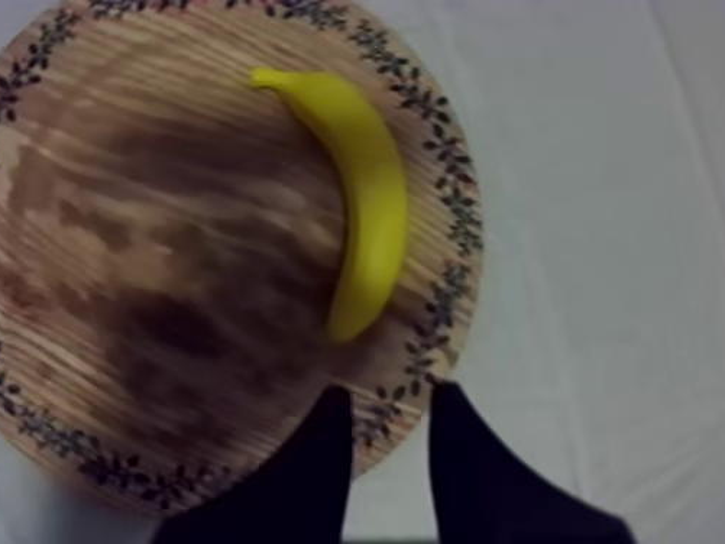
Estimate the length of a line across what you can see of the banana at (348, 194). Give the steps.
Actual span ≈ 12.7 cm
Endpoints: (310, 72), (384, 308)
Span in the image = sqrt((384 - 310)^2 + (308 - 72)^2) = 247 px
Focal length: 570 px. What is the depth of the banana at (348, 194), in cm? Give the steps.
Depth = focal length * actual span / span in the image = 570 * 12.7 / 247 = 29.3 cm
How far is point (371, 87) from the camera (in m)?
0.300
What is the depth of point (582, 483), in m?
0.358
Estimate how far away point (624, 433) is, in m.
0.372
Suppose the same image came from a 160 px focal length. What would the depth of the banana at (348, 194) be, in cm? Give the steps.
Depth = focal length * actual span / span in the image = 160 * 12.7 / 247 = 8.2 cm
